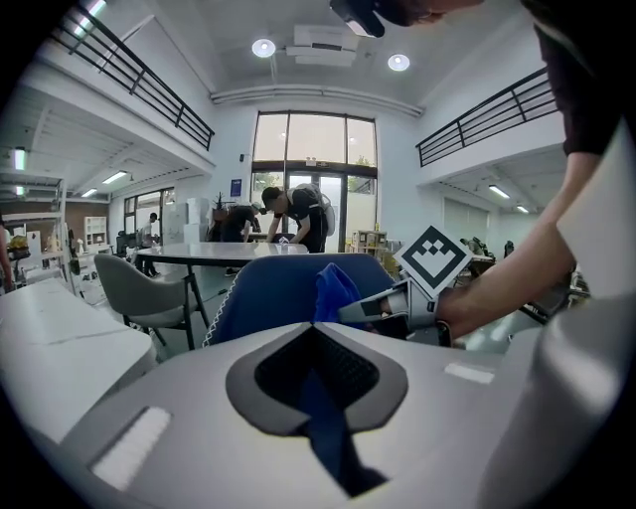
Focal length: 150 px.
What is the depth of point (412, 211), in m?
3.82
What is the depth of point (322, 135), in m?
3.72
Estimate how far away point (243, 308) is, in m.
0.20
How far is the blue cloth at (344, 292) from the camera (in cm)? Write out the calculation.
Real size ≈ 7.0 cm
Opposite edges: (317, 291), (360, 294)
Apparent size = √((360 − 317)² + (294 − 291)²) = 43 px
Depth = focal length × real size ÷ apparent size = 150 × 7.0 ÷ 43 = 24.4 cm
